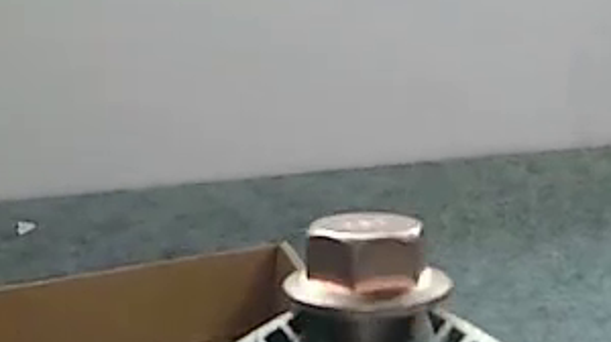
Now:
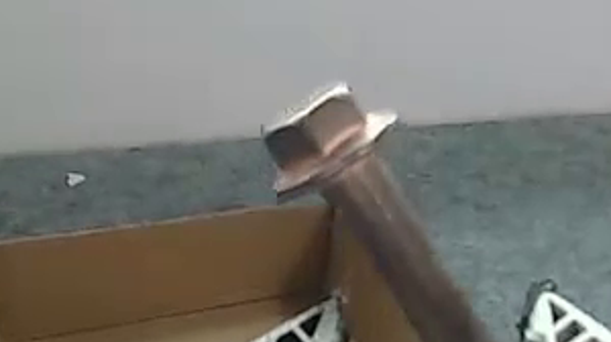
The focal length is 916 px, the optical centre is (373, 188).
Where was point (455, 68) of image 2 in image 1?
[392, 112]
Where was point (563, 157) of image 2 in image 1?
[496, 196]
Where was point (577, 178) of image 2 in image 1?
[509, 216]
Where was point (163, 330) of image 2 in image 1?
out of view
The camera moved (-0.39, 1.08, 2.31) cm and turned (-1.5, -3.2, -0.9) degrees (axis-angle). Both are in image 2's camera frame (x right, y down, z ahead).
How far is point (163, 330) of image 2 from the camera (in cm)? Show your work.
Match in image 1: out of view, so can't triangulate
Estimated depth ≈ 38.5 cm
